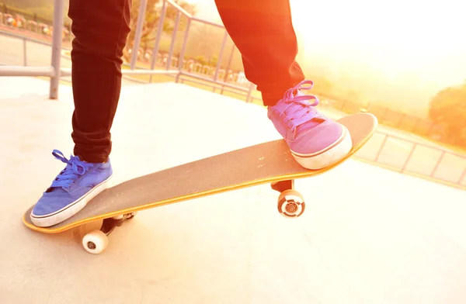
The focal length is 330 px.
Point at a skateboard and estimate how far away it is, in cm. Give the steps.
Position in the image: (206, 184)
Edges: (29, 227), (373, 131)
Apparent size = √((373 - 29)² + (227 - 131)²) = 357 px
True size ≈ 85.2 cm
Distance = focal length · true size / apparent size = 330 · 85.2 / 357 = 78.8 cm
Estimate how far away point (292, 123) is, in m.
0.812
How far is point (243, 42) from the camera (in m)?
0.802
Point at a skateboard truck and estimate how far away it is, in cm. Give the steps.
Position in the image: (102, 234)
Edges: (85, 250), (135, 212)
Apparent size = √((135 - 85)² + (250 - 212)²) = 63 px
True size ≈ 13.4 cm
Distance = focal length · true size / apparent size = 330 · 13.4 / 63 = 70.2 cm
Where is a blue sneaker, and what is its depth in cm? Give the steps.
Position in the image: (309, 129)
Edges: (283, 98), (336, 161)
Apparent size = √((336 - 283)² + (161 - 98)²) = 82 px
True size ≈ 19.7 cm
Distance = focal length · true size / apparent size = 330 · 19.7 / 82 = 79.3 cm
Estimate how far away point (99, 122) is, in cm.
76.0
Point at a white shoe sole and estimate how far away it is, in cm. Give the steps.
Position in the image: (70, 207)
Edges: (36, 226), (113, 175)
Apparent size = √((113 - 36)² + (226 - 175)²) = 92 px
True size ≈ 20.5 cm
Distance = focal length · true size / apparent size = 330 · 20.5 / 92 = 73.5 cm
